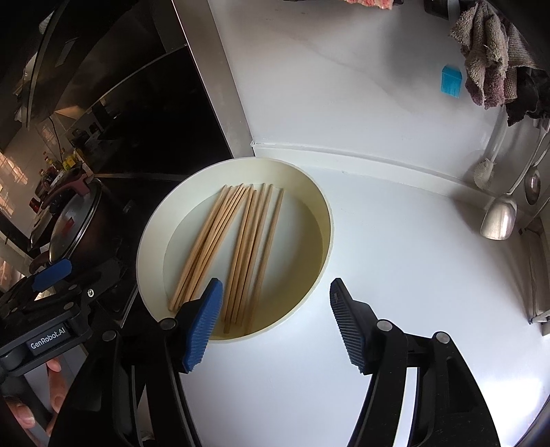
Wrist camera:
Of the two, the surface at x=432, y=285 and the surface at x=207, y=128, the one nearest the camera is the surface at x=432, y=285.
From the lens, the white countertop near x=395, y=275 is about 0.268 m away.
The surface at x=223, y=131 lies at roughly 0.326 m from the camera.
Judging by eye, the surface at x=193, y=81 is 0.241 m from the camera.
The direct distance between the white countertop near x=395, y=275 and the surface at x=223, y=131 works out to 0.359 m.
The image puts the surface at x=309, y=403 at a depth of 0.202 m.
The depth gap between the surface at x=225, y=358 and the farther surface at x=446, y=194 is 0.062 m.
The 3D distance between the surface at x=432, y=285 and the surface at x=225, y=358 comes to 0.319 m.
